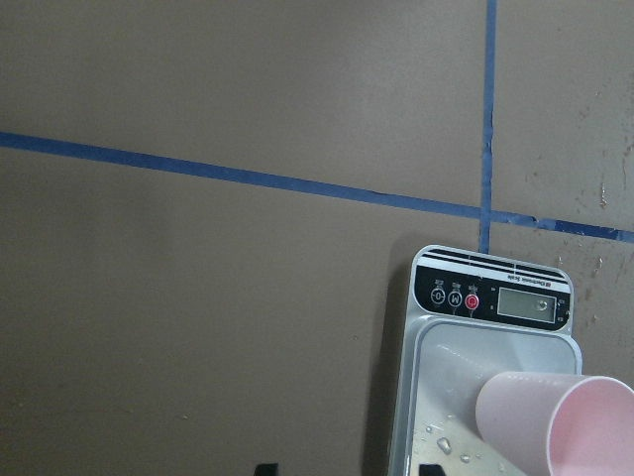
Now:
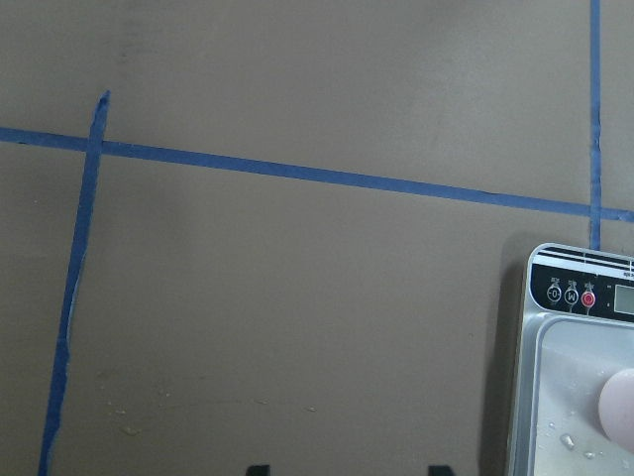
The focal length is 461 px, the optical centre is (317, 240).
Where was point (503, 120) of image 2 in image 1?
[396, 119]
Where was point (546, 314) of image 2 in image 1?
[429, 317]
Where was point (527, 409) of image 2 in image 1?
[405, 413]
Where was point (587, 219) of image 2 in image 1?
[477, 221]
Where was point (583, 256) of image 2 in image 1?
[469, 258]
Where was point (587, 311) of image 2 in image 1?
[471, 314]
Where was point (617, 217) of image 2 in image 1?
[507, 220]
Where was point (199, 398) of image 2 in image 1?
[55, 408]
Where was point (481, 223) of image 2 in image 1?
[370, 224]
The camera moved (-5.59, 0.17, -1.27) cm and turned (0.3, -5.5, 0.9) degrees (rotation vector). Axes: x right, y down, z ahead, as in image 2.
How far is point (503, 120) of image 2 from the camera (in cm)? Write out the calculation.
Match in image 1: (396, 119)
Lens distortion: small
With the camera's turn undone = (396, 119) rotated by (-0.3, 5.5, -0.9) degrees = (440, 117)
Shift in x = 440 - 503 = -63 px
Pixels from centre = 440 - 317 = 123 px
Depth = (focal length × move right - pixels from centre × move ahead) / shift = (461 × (-5.59) - 123 × (-1.27)) / (-63) = (-2576.99 - (-156.21)) / (-63) = -2420.78 / (-63) = 38.4 cm
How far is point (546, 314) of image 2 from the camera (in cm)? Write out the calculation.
Match in image 1: (429, 317)
Lens distortion: small
With the camera's turn undone = (429, 317) rotated by (-0.3, 5.5, -0.9) degrees = (479, 320)
Shift in x = 479 - 546 = -67 px
Pixels from centre = 479 - 317 = 162 px
Depth = (focal length × move right - pixels from centre × move ahead) / shift = (461 × (-5.59) - 162 × (-1.27)) / (-67) = (-2576.99 - (-205.74)) / (-67) = -2371.25 / (-67) = 35.4 cm
